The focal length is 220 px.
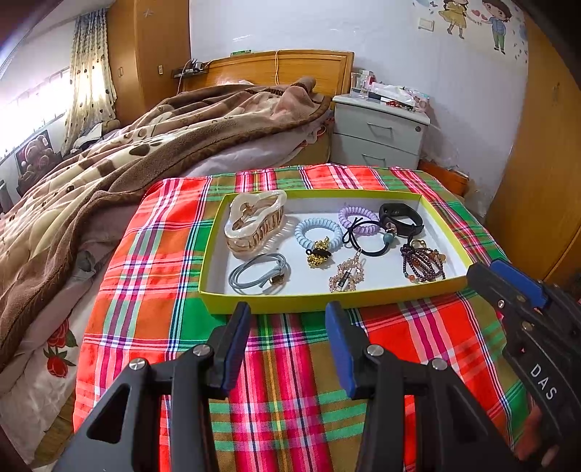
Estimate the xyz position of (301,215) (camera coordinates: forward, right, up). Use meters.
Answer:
(0.283, 0.018, 0.043)

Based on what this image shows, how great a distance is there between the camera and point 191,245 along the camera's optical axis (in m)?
0.247

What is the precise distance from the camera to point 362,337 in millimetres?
85

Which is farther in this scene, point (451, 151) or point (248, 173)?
point (451, 151)

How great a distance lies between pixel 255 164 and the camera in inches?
22.65

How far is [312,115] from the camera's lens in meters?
0.701

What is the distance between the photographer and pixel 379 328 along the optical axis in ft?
0.577

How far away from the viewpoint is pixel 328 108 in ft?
2.580

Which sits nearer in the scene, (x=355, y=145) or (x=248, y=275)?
(x=248, y=275)

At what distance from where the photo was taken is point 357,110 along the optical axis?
73.4 centimetres

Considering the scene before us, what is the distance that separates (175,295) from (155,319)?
0.033 meters

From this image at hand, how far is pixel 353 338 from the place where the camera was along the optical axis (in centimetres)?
8.4

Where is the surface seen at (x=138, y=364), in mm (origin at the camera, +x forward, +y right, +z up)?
(62, -56, -43)

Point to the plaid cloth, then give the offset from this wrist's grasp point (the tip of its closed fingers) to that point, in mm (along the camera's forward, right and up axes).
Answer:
(153, 291), offset (70, -140, -8)

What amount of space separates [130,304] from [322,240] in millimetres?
223

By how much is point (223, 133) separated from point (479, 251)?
638 millimetres

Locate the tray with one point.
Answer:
[327,303]

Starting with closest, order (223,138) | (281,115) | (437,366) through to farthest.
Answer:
(437,366)
(223,138)
(281,115)

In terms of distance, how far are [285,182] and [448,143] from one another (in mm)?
1102
